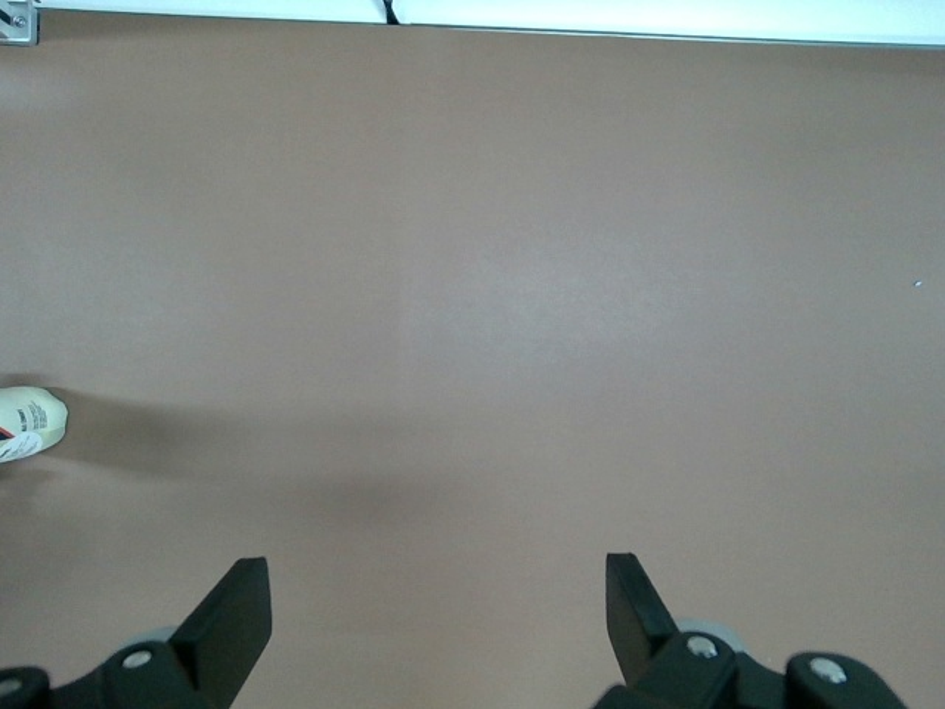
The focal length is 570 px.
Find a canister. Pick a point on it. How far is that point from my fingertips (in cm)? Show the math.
Where the fingertips would meet: at (438, 564), depth ~ 16.4 cm
Canister: at (27, 424), depth ~ 55.0 cm
Forward = object depth - fingertip depth = 55.0 - 16.4 = 38.6 cm
Right of the fingertips ~ -42.6 cm
Down from the fingertips ~ 0.6 cm
Distance = sqrt(forward**2 + right**2 + down**2) = sqrt(38.6**2 + (-42.6)**2 + 0.6**2) = 57.5 cm
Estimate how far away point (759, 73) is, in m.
0.64
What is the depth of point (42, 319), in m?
0.62
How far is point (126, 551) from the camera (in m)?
0.62
